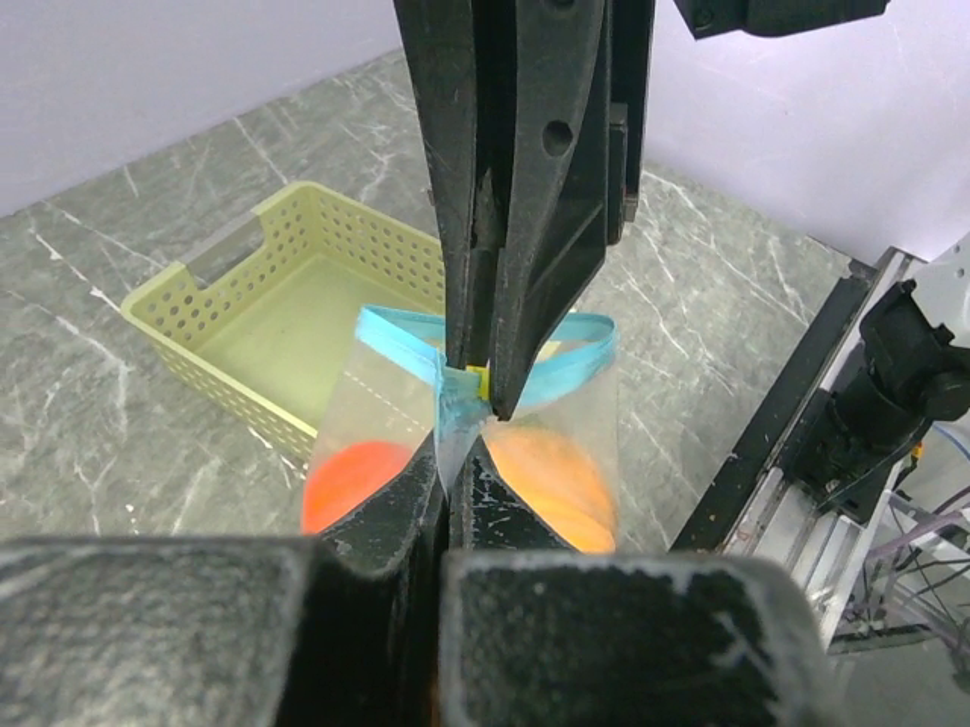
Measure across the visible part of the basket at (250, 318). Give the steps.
Real size ≈ 21.3 cm
Opposite edges: (202, 393), (370, 210)
Apparent size = √((370 − 202)² + (393 − 210)²) = 248 px
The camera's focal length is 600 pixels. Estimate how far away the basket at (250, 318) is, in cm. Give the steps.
Distance from the camera = focal length × real size ÷ apparent size = 600 × 21.3 ÷ 248 = 51.5 cm
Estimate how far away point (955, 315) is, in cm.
39.0
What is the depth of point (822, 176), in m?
0.700
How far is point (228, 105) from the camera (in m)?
0.737
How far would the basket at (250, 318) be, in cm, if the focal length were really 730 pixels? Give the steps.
Distance from the camera = focal length × real size ÷ apparent size = 730 × 21.3 ÷ 248 = 62.7 cm
